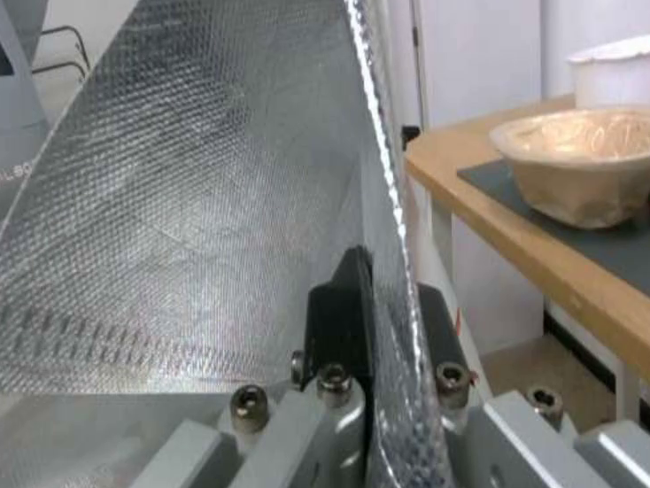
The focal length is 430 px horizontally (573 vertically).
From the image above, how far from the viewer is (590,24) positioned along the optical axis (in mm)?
1111

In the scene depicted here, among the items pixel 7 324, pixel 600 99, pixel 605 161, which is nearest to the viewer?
pixel 7 324

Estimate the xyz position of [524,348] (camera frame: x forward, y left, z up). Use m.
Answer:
(1.473, -0.699, -0.276)

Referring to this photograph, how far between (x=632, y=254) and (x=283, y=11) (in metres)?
0.333

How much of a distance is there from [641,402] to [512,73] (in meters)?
0.784

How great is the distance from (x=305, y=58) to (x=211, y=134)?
0.044m

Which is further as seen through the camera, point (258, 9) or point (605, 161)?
point (605, 161)

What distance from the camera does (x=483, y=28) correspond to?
1257mm

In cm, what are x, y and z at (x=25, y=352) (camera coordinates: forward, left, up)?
(16.0, 11.2, -3.1)

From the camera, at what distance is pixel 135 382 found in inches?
7.00

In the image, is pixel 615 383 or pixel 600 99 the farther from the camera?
pixel 615 383

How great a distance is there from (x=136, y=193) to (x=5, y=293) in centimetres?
5.2

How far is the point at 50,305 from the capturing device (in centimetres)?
16.2

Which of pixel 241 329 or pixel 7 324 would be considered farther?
pixel 241 329

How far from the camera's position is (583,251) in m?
0.366

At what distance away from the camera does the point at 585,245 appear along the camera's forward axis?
0.374 metres

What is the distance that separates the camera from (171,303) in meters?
0.182

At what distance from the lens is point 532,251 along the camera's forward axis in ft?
1.270

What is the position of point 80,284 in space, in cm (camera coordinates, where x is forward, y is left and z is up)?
(16.7, 9.5, -1.2)

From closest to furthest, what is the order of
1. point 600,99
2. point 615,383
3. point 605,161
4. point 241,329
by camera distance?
point 241,329 → point 605,161 → point 600,99 → point 615,383

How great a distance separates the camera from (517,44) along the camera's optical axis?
1.282m

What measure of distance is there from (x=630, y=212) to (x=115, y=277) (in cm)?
40.6

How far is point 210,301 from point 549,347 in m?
1.533
